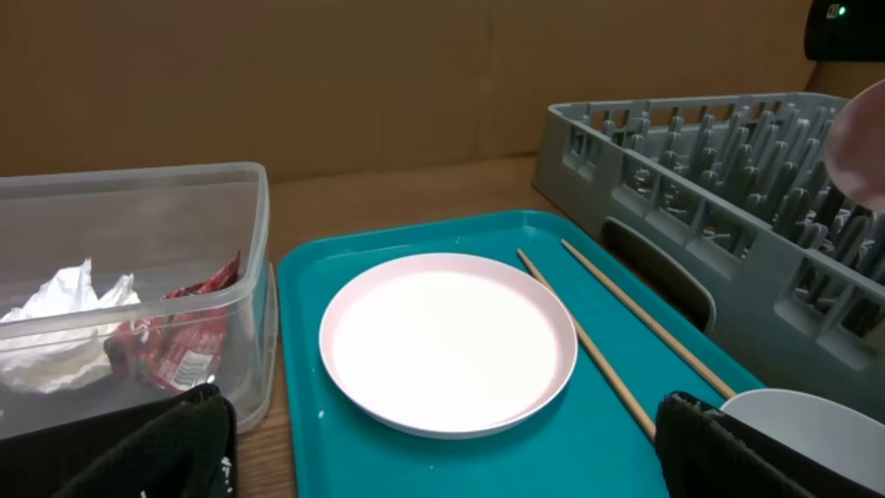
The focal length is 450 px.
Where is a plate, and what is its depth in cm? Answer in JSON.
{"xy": [450, 340], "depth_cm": 34.2}
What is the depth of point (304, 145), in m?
0.577
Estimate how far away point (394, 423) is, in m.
0.265
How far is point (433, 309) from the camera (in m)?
0.371
